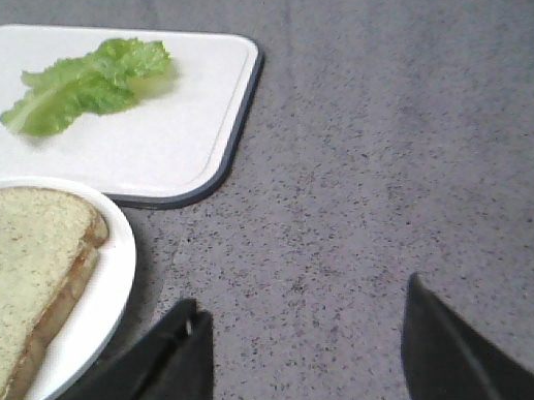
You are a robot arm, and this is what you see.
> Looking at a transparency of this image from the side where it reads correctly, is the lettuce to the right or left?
left
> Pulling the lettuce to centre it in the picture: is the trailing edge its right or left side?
left
